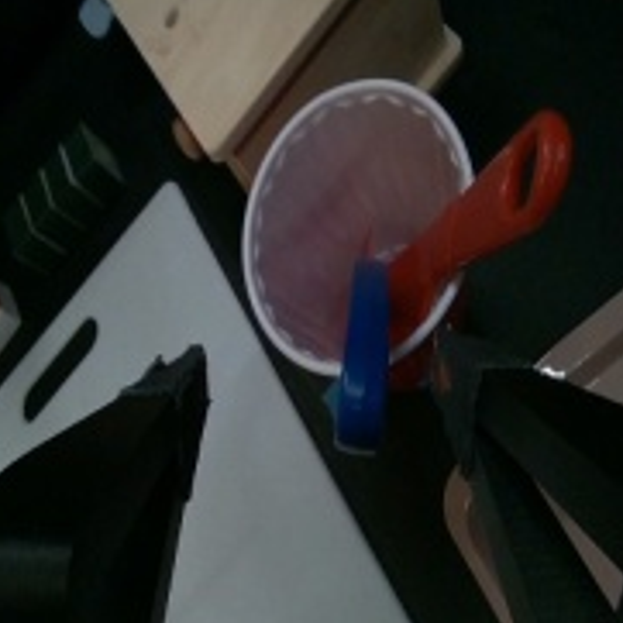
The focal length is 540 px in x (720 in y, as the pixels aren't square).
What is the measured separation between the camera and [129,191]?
1.436ft

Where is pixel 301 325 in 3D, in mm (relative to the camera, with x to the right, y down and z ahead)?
(-5, 5, 254)

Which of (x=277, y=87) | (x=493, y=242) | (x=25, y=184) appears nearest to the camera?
(x=493, y=242)

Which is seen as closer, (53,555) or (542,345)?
(53,555)

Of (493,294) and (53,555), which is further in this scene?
(493,294)

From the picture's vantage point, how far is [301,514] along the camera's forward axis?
1.024 ft

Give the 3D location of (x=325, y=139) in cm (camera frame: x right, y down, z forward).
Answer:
(0.7, -6.3, 26.2)

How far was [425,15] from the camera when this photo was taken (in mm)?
321

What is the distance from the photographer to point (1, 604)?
0.227 feet

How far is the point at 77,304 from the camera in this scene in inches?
16.76

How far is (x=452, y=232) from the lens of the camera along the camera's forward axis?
191mm

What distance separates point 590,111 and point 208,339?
258 millimetres

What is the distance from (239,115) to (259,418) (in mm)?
142

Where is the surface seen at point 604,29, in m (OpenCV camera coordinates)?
(0.176, -0.127, 0.324)

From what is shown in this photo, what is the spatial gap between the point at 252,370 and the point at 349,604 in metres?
0.121

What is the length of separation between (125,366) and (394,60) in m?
0.242

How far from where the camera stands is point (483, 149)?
33.2cm

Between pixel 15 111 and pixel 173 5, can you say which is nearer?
pixel 173 5

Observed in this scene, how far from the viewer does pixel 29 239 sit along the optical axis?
1.378 feet

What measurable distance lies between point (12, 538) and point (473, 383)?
0.092 meters

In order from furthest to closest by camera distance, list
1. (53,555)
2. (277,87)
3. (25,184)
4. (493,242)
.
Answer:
(25,184), (277,87), (493,242), (53,555)

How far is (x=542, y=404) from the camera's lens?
10.0 cm

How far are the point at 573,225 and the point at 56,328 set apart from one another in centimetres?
37.4
